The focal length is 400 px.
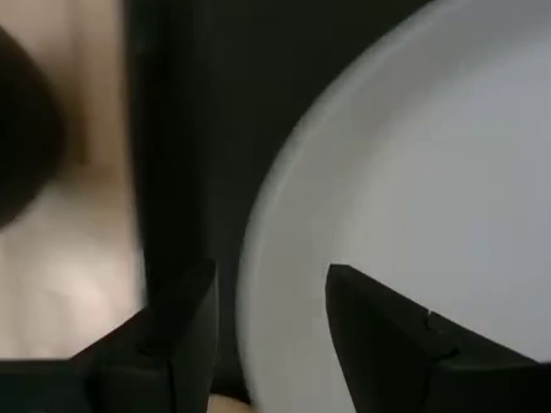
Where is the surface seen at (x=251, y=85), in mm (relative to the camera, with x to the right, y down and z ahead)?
(-12, -58, 192)

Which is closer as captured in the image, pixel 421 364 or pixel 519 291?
pixel 421 364

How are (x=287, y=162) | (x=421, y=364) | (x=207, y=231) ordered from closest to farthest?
1. (x=421, y=364)
2. (x=287, y=162)
3. (x=207, y=231)

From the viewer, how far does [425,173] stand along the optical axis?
6.58 inches

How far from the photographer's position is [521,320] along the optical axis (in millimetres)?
161

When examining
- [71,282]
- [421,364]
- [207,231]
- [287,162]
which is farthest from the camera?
[71,282]

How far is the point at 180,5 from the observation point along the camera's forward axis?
201 mm

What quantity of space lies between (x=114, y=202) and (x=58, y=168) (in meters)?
0.052

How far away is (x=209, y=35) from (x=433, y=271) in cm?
15.1

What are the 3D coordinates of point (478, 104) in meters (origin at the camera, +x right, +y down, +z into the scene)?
(0.075, -0.038, 0.156)

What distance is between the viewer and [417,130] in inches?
6.54

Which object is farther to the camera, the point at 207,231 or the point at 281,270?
the point at 207,231

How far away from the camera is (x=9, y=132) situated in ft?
0.607

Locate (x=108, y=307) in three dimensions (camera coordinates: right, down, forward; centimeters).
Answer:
(-11.3, 6.8, 26.1)

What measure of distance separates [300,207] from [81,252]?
0.586 feet

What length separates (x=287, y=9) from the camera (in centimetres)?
17.9

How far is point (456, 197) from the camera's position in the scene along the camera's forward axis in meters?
0.164

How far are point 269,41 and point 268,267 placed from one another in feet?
0.339

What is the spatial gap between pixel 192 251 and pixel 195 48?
0.354 ft

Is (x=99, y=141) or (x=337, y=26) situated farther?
(x=99, y=141)

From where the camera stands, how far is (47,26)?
0.247 m

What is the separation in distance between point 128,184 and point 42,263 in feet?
0.372

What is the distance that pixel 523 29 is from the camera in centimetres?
14.6
